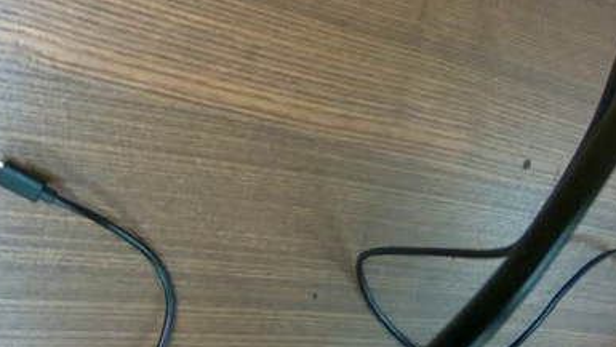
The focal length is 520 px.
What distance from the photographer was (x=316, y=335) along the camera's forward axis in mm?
251

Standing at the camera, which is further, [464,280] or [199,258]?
[464,280]

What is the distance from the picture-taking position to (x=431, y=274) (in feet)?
0.88

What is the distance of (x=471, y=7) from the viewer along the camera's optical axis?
0.847ft

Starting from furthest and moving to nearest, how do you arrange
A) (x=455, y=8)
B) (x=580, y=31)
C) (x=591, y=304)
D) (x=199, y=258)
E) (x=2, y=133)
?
(x=591, y=304) > (x=580, y=31) > (x=455, y=8) > (x=199, y=258) > (x=2, y=133)

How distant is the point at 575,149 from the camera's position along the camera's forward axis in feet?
0.94

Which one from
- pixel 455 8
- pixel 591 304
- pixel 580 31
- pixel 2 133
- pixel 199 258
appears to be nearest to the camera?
pixel 2 133

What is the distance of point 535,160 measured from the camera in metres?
0.28

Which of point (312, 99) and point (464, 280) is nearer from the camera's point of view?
point (312, 99)

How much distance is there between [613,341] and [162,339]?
273 mm

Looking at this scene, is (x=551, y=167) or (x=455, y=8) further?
(x=551, y=167)

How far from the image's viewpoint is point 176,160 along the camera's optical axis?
8.78 inches

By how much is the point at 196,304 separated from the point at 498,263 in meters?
0.16

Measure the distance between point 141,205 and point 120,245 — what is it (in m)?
0.02

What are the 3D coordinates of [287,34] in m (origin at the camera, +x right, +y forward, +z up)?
(-0.009, 0.232, 0.061)

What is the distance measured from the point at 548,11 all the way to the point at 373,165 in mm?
125

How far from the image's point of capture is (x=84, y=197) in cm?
21.3

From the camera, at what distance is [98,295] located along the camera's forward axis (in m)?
0.22

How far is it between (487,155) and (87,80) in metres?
0.19

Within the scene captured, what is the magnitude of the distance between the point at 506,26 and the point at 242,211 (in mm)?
162

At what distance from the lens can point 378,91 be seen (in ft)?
0.81

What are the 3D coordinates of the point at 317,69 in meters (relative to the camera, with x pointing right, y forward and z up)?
(0.005, 0.238, 0.046)

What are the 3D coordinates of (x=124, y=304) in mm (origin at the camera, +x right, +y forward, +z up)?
(-79, 222, -57)
